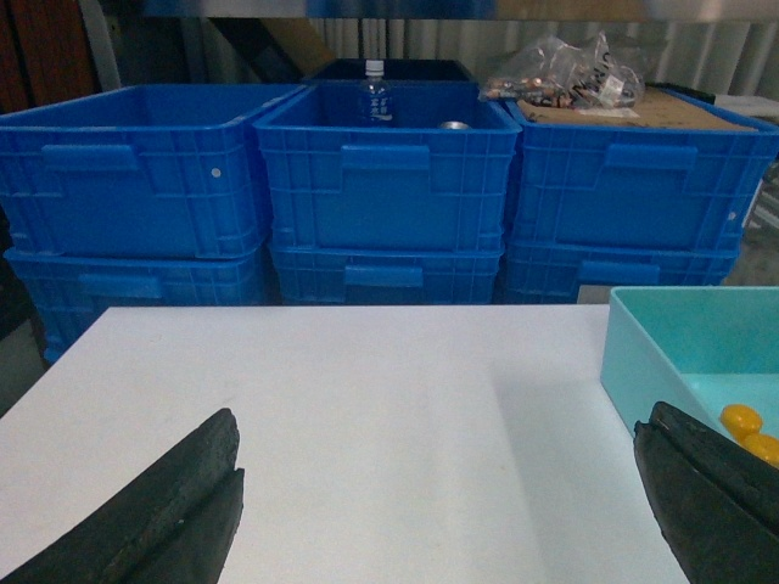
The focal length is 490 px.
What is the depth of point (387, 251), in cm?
63.9
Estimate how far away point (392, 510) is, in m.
0.363
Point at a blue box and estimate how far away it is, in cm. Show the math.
Pixel: (412, 185)
Opposite edges: (268, 168), (506, 168)
Span in pixels = 506 - 268 = 238 px
Real span: about 28.5 cm
Depth = focal length * real span / span in pixels = 490 * 28.5 / 238 = 58.7 cm
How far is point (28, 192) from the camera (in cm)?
56.5
